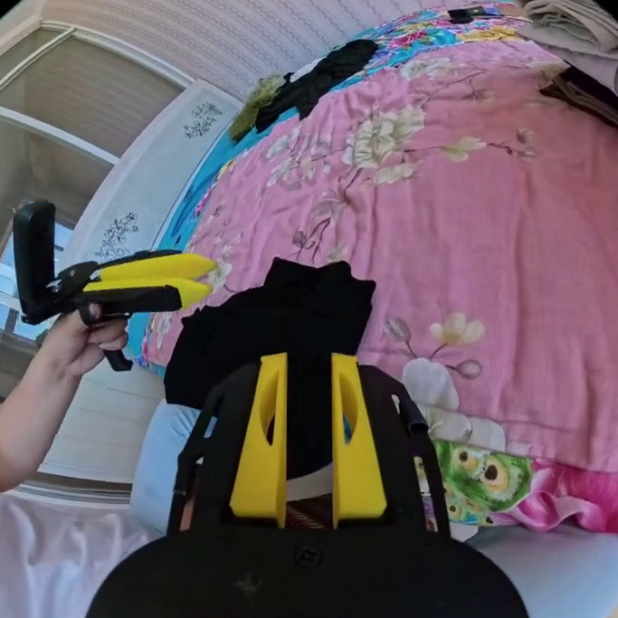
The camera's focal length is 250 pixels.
Prompt: checking depth order, point (x=402, y=365) or point (x=326, y=207) nearer the camera?
Response: The closer one is point (x=402, y=365).

Prompt: Which is the far one, point (x=355, y=213) or point (x=387, y=232)?
Response: point (x=355, y=213)

Prompt: From this vantage point, how far off is point (x=460, y=485)?
Response: The camera is 5.8 inches from point (x=460, y=485).

Prompt: dist point (x=460, y=485) to point (x=387, y=232)?
Response: That's roughly 10.0 inches.

Prompt: Farther one, point (x=141, y=240) or point (x=413, y=208)?
Response: I think point (x=141, y=240).

Prompt: I'm wondering how far point (x=355, y=213) is from point (x=413, y=208).
Response: Around 3.3 inches, point to point.

